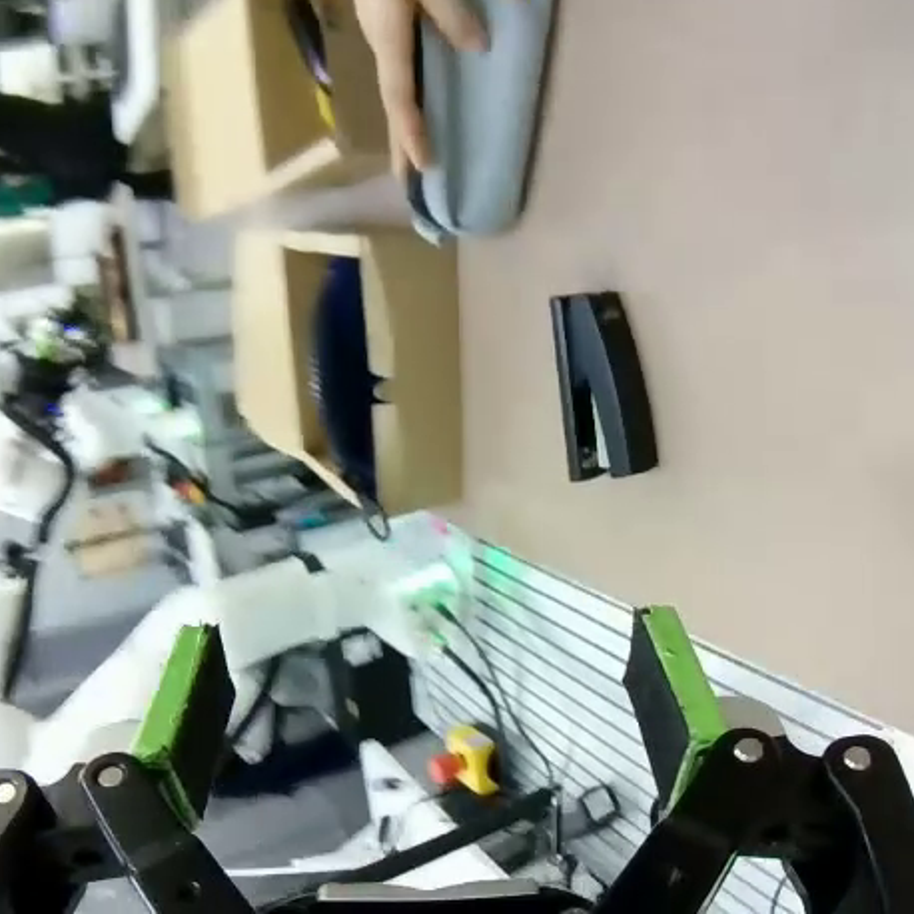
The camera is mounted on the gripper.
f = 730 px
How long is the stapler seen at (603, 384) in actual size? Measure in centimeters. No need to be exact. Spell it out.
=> eleven centimetres
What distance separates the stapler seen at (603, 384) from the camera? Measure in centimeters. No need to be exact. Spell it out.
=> forty-two centimetres
